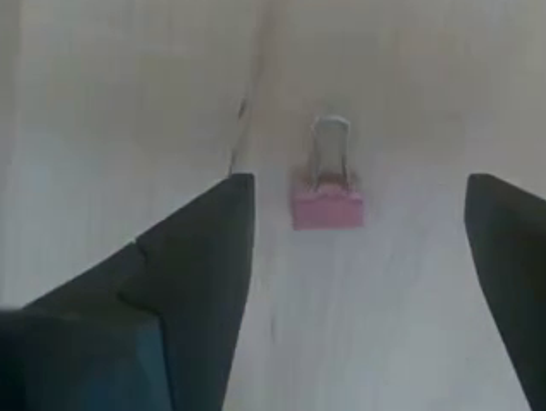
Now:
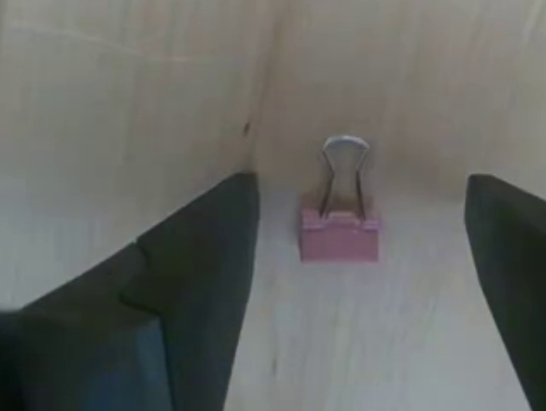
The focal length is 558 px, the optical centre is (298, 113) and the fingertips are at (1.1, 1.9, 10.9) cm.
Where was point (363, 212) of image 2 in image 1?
[349, 184]
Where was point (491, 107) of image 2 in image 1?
[463, 86]
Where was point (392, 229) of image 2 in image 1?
[377, 196]
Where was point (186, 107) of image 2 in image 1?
[187, 92]
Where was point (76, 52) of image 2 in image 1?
[86, 44]
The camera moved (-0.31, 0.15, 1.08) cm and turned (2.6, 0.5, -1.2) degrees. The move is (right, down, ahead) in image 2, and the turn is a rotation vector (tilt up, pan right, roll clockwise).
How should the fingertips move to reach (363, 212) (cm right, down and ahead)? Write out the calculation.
Match in image 1: (349, 184)
Lens distortion: small
With the camera's turn undone = (349, 184) rotated by (-2.6, -0.5, 1.2) degrees = (343, 211)
Shift in x = 343 - 363 = -20 px
Pixels from centre = 343 - 298 = 45 px
Depth = (focal length * move right - pixels from centre * move ahead) / shift = (558 * (-0.31) - 45 * 1.08) / (-20) = (-172.98 - 48.6) / (-20) = -221.58 / (-20) = 11.1 cm
Right of the camera = (x - centre x) * depth / focal length = (363 - 298) * 11.1 / 558 = 1.3 cm
Down from the camera = (y - centre y) * depth / focal length = (212 - 113) * 11.1 / 558 = 2.0 cm
Offset = (right, down, depth) - fingertips = (1.3, 2.0, 11.1) - (1.1, 1.9, 10.9) = (0.2, 0.1, 0.2) cm
Between the fingers? yes
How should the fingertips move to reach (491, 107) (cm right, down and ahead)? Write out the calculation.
Match in image 1: (463, 86)
Lens distortion: small
With the camera's turn undone = (463, 86) rotated by (-2.6, -0.5, 1.2) degrees = (458, 115)
Shift in x = 458 - 491 = -33 px
Pixels from centre = 458 - 298 = 160 px
Depth = (focal length * move right - pixels from centre * move ahead) / shift = (558 * (-0.31) - 160 * 1.08) / (-33) = (-172.98 - 172.8) / (-33) = -345.78 / (-33) = 10.5 cm
Right of the camera = (x - centre x) * depth / focal length = (491 - 298) * 10.5 / 558 = 3.6 cm
Down from the camera = (y - centre y) * depth / focal length = (107 - 113) * 10.5 / 558 = -0.1 cm
Offset = (right, down, depth) - fingertips = (3.6, -0.1, 10.5) - (1.1, 1.9, 10.9) = (2.5, -2.0, -0.4) cm
Between the fingers? no
